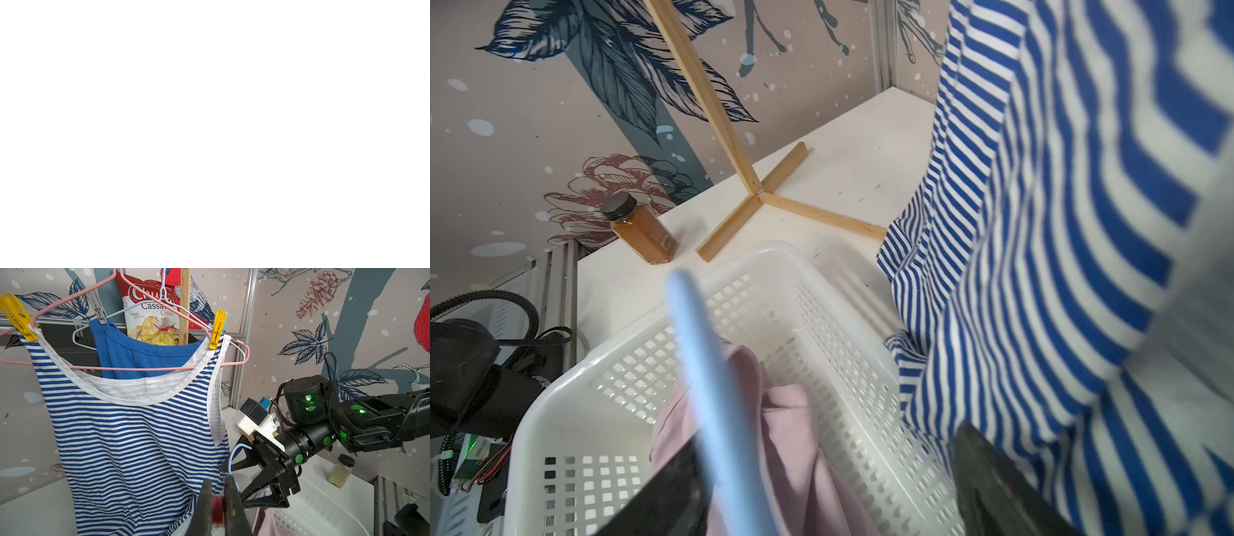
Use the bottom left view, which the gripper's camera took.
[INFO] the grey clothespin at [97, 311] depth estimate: 0.293 m
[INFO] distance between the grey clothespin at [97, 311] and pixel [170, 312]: 0.223 m
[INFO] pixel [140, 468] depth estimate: 0.309 m
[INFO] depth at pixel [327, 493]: 0.510 m
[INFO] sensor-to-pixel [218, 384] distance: 0.278 m
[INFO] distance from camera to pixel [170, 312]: 0.474 m
